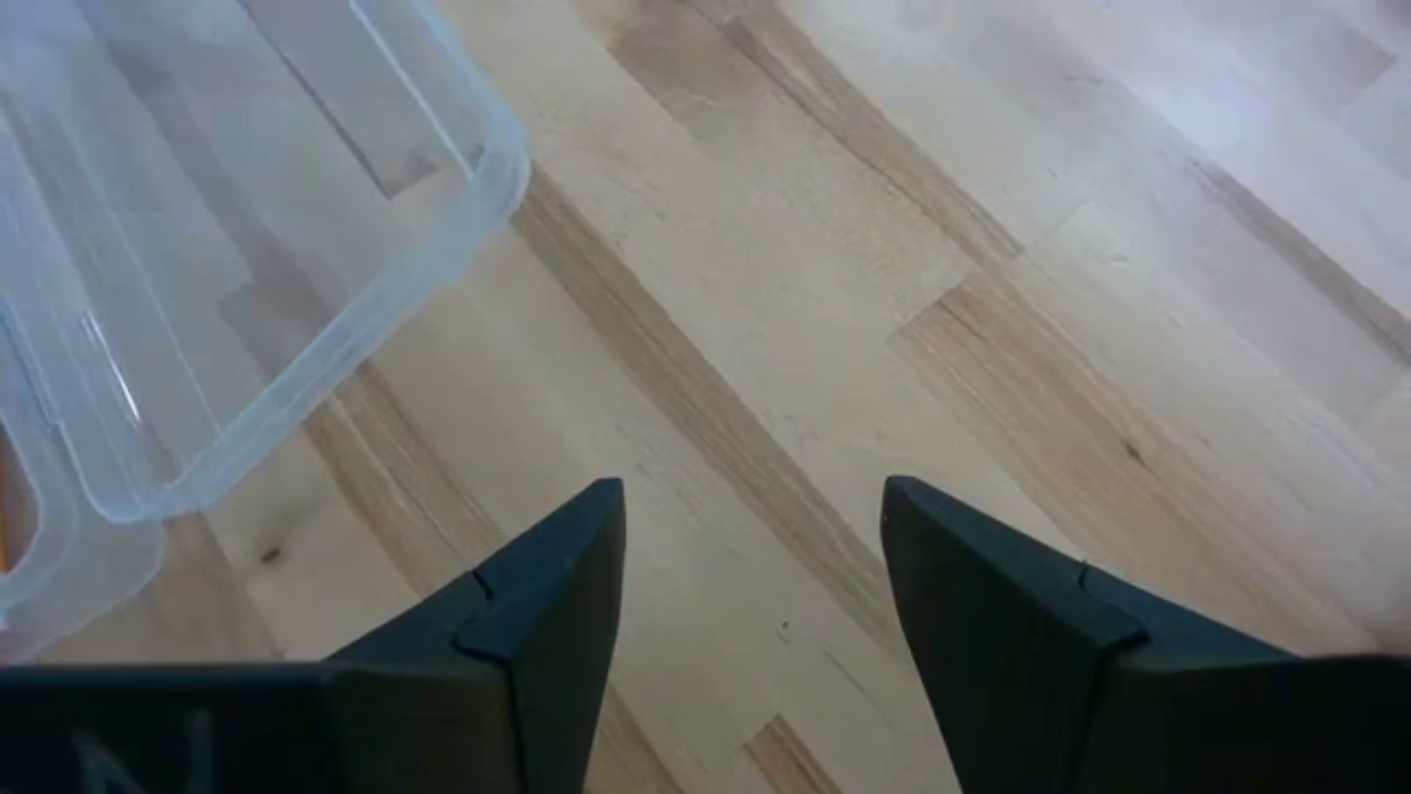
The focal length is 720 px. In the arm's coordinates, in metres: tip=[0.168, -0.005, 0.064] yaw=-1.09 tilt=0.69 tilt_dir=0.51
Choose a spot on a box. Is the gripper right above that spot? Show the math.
Box: pixel (267, 265)
Spot straight below the gripper: (752, 573)
Offset right in the picture ≈ -0.142 m
Offset up in the picture ≈ 0.087 m
Picture right, in the arm's axes = (cos(yaw), sin(yaw)) = (cos(-1.09), sin(-1.09)) = (0.462, -0.887)
Picture up, in the arm's axes = (-sin(yaw), cos(yaw)) = (0.887, 0.462)
Move = offset right × picture right + offset up × picture up = -0.142 × (0.462, -0.887) + 0.087 × (0.887, 0.462) = (0.012, 0.166) m
Goal = tip + move = (0.168, -0.005) + (0.012, 0.166) = (0.180, 0.161) m
Length of the move = √(0.012² + 0.166²) = 0.166 m
Lined up (within 0.02 m)? 0.166 ≥ 0.02, so no
